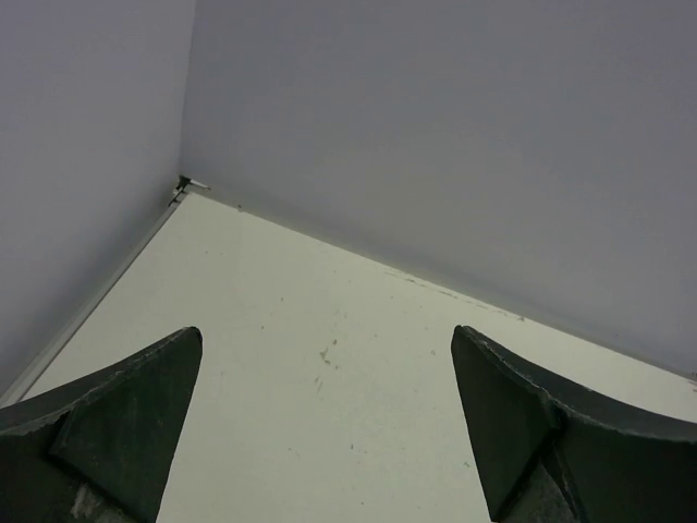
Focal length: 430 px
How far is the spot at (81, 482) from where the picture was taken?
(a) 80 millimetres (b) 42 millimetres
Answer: a
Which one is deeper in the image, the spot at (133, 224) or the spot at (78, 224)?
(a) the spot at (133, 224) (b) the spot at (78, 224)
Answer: a
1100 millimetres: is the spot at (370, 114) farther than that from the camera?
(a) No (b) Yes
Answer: a
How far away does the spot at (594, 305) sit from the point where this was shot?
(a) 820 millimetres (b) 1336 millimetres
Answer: a
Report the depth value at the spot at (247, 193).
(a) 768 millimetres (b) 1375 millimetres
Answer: a
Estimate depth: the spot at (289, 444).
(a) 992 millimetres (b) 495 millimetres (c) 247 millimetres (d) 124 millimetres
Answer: b
